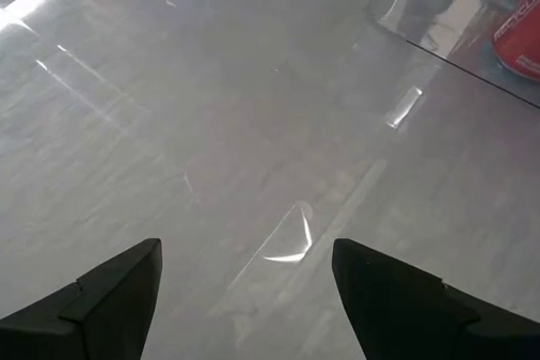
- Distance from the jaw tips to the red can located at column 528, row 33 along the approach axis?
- Around 168 millimetres forward.
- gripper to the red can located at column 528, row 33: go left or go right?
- Right, I think.
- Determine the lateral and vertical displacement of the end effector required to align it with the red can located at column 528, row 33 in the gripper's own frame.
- It's 205 millimetres right and 80 millimetres up in the gripper's frame.
